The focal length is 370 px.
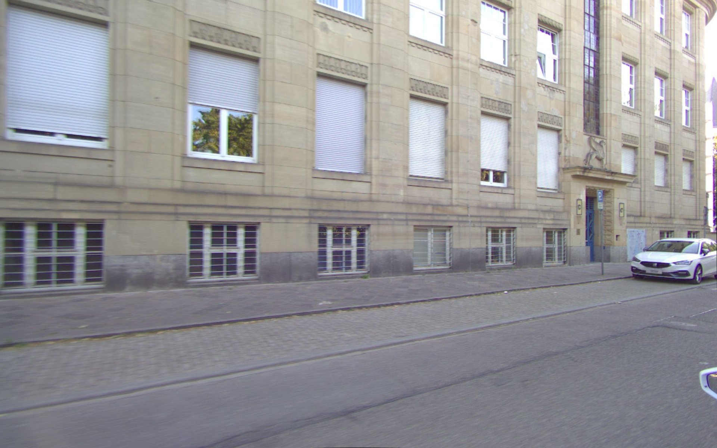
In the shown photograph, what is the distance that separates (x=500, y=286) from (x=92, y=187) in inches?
389

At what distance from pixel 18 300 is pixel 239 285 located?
13.4ft

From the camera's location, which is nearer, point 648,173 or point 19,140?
point 19,140

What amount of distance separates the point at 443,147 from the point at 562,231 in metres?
7.13

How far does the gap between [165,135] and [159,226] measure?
6.63 feet

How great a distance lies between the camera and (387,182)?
37.6ft

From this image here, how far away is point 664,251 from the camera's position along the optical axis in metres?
12.5

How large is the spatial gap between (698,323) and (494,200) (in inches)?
322

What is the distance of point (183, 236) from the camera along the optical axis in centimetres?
857

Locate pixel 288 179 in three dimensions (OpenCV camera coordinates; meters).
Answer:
(-1.96, -1.21, 9.85)

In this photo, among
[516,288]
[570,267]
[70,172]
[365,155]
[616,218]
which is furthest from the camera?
[616,218]

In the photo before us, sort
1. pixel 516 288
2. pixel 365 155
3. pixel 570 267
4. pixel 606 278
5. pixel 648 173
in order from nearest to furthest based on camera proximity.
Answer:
1. pixel 516 288
2. pixel 365 155
3. pixel 606 278
4. pixel 570 267
5. pixel 648 173

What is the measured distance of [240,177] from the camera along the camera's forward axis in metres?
9.40

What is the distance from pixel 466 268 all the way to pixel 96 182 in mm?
10914

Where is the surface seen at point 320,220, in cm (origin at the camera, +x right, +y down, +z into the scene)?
(-113, -18, 1021)

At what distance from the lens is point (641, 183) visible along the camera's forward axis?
19412 mm

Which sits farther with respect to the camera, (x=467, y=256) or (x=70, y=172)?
(x=467, y=256)

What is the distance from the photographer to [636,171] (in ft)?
62.9

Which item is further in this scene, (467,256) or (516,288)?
(467,256)

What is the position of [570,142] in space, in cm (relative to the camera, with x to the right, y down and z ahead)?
(930, -358, 1634)

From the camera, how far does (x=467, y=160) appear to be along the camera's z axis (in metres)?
13.2

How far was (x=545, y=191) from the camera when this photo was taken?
51.0 feet

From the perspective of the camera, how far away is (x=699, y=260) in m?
12.3
